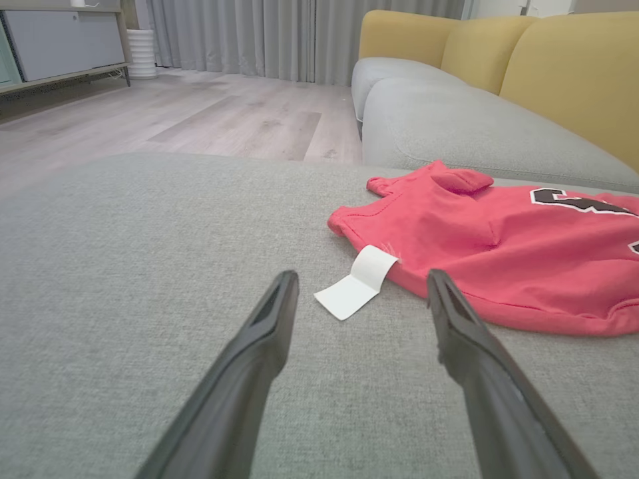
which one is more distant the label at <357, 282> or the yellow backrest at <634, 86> the yellow backrest
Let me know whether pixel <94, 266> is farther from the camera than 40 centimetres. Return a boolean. false
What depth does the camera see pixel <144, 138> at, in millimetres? 1599 millimetres
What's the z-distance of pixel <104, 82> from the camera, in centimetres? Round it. 264 centimetres
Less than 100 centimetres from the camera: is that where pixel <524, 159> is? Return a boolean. true
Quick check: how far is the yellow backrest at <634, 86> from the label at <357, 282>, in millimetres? 969 millimetres
